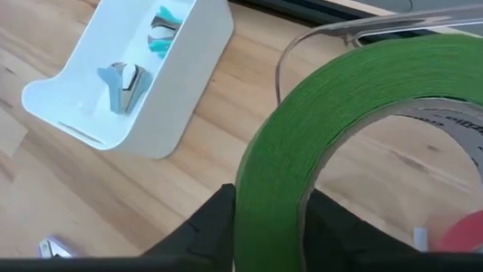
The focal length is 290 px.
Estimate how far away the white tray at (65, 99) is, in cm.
31.2
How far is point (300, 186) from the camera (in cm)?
8.6
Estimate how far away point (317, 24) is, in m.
0.288
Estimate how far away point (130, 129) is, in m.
0.228
